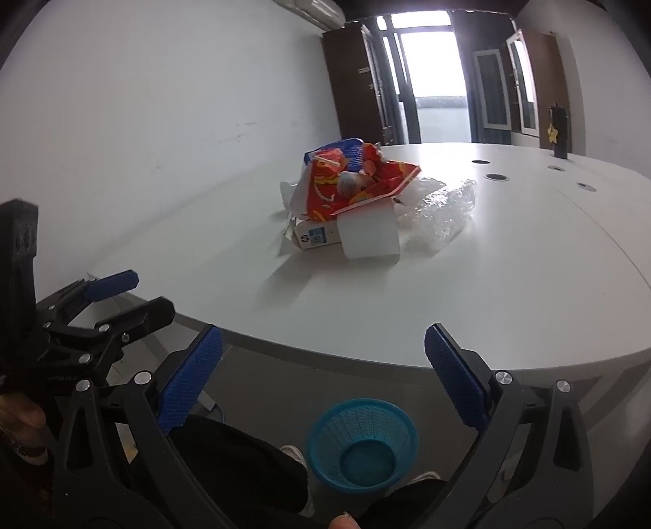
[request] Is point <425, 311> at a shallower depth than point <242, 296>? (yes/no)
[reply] Yes
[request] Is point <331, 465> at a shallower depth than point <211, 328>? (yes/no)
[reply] No
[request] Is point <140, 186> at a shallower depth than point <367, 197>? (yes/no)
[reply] No
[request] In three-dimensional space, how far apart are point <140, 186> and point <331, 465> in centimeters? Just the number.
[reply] 111.9
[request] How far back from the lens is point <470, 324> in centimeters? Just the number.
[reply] 15.7
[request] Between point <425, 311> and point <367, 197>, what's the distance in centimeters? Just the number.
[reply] 11.4
